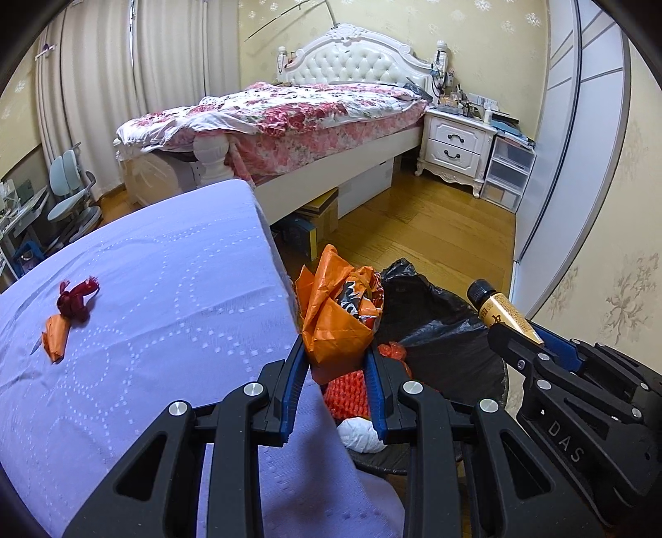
Prompt: closer one? pixel column 471, row 417 / pixel column 221, row 211
Tell me briefly.
Response: Going with pixel column 471, row 417.

Prompt: For my depth test, please say which of pixel column 411, row 303 and pixel column 365, row 365 is the farther object. Tell me briefly.
Response: Pixel column 411, row 303 is deeper.

Prompt: What depth would a depth sensor at the camera report for pixel column 374, row 177, in centimeters? Tell me briefly.
Response: 138.8 centimeters.

Prompt: How far into the scene is pixel column 209, row 130, counting from the camera, in centimeters? Tell me briefly.
Response: The depth is 46.0 centimeters.

